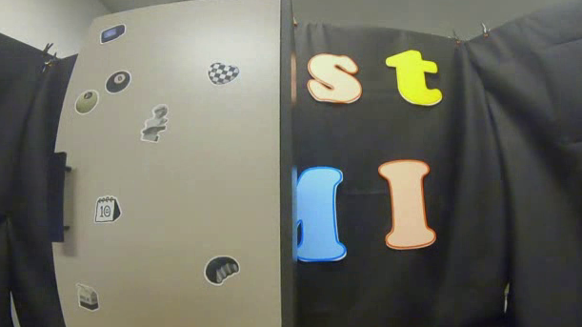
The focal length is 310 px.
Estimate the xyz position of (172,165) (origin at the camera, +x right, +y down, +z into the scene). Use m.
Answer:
(-0.124, -0.002, 0.302)

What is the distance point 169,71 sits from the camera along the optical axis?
0.326 meters

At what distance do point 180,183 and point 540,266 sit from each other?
33.88 inches

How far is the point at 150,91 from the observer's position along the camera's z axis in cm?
32.1

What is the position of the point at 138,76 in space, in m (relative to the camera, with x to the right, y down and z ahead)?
(-0.183, -0.131, 0.325)

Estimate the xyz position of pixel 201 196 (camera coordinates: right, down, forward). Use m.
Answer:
(-0.091, 0.036, 0.296)

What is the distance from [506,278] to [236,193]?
84.9 centimetres

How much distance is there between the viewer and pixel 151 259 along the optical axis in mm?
281

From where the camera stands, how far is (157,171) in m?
0.301

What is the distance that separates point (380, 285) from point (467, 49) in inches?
37.91

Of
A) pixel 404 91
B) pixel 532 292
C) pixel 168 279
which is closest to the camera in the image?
pixel 168 279

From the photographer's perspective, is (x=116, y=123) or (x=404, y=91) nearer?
(x=116, y=123)

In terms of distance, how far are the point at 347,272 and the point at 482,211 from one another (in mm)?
446

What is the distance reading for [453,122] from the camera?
82.2 centimetres

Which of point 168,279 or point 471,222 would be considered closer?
point 168,279

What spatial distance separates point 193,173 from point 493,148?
865 millimetres

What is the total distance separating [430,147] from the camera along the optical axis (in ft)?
2.648

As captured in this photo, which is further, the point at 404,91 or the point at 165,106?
the point at 404,91

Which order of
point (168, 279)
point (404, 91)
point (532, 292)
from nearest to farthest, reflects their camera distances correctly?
1. point (168, 279)
2. point (532, 292)
3. point (404, 91)

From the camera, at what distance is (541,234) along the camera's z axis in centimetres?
58.4

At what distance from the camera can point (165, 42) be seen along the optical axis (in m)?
0.336

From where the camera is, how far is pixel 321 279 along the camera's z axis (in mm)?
728

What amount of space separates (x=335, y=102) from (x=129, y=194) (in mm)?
669
